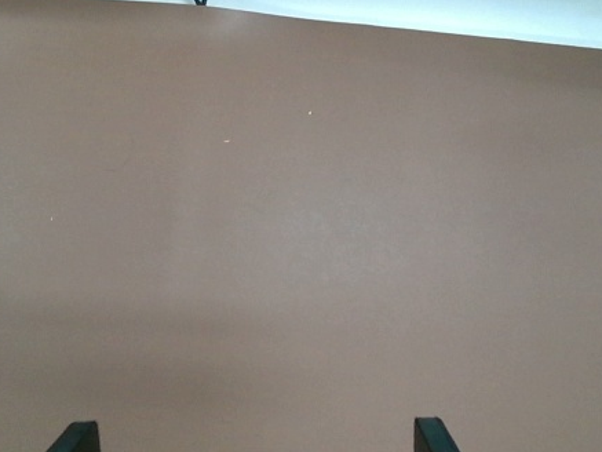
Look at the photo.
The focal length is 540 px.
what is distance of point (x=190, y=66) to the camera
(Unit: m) 0.686 m
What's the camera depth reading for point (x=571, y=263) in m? 0.698 m
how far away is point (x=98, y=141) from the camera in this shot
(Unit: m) 0.671 m
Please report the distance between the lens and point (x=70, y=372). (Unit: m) 0.647 m
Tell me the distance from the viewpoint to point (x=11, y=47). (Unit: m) 0.673 m
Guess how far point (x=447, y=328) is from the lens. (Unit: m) 0.681 m
